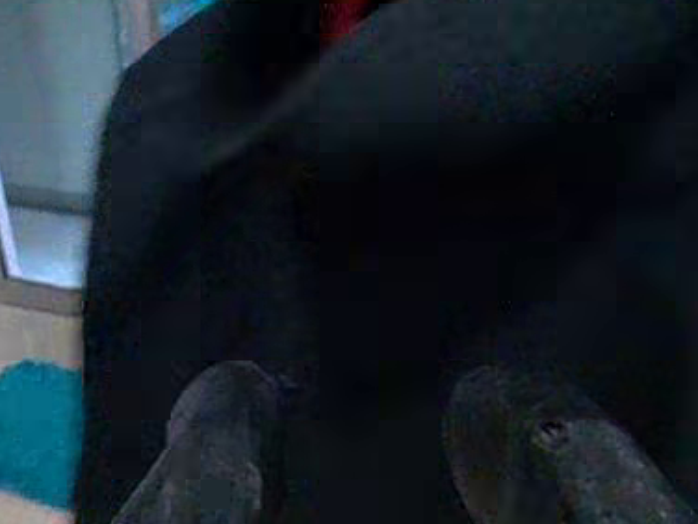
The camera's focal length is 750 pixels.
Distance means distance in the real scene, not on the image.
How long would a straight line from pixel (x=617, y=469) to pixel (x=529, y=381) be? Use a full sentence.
Taking depth into account, pixel (x=617, y=469) and pixel (x=529, y=381) are 0.7 inches apart.
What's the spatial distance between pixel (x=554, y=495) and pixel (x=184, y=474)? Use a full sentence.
A straight line from pixel (x=554, y=495) to pixel (x=184, y=474) would be 1.4 inches long.
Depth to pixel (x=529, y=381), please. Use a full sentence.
The camera sees pixel (x=529, y=381) at a depth of 3.4 inches.
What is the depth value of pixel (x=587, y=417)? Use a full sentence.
As far as I can tell, pixel (x=587, y=417) is 3.0 inches from the camera.
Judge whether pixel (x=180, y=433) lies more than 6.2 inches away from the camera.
No
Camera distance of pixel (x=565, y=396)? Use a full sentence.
The scene depth at pixel (x=565, y=396) is 3.2 inches.
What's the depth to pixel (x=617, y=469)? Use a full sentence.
The estimated depth of pixel (x=617, y=469) from the camera is 2.7 inches.
